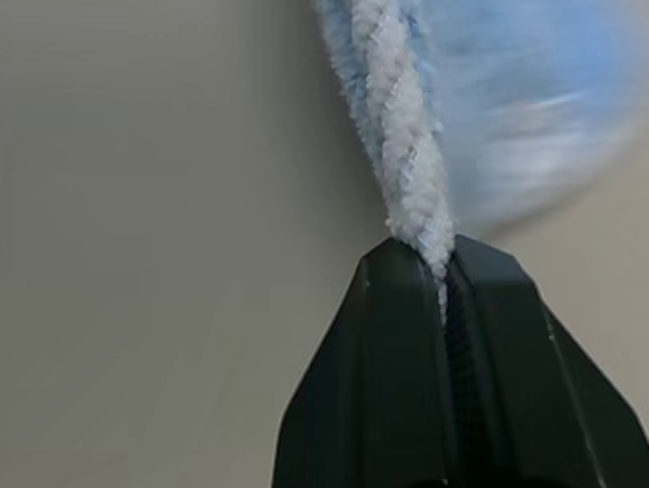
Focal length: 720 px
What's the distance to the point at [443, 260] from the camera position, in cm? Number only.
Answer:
8.4
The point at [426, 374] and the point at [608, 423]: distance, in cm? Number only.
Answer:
1.7
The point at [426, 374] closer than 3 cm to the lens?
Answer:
No.
